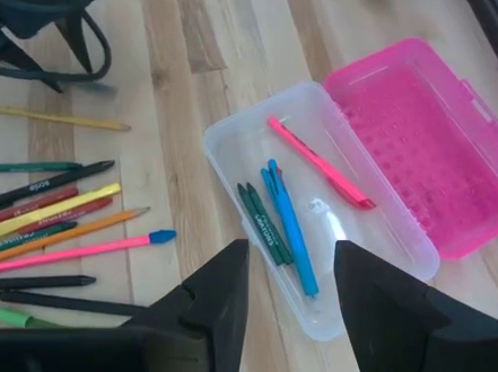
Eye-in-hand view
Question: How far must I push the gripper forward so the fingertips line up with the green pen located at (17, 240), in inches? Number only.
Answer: 7.9

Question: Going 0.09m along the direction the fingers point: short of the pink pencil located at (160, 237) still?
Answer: yep

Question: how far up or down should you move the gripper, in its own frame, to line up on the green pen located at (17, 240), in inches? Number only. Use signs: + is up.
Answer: -4.1

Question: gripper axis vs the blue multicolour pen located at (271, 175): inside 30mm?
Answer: nope

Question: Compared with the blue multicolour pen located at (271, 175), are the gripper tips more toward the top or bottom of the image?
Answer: bottom

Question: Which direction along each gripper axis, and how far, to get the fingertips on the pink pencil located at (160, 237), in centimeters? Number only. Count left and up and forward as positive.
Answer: (10.2, -10.4, 20.7)

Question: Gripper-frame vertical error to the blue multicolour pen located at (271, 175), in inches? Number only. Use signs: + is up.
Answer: -2.2

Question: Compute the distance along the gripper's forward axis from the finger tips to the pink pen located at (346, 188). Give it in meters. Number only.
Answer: 0.237

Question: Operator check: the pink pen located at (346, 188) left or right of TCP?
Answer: right

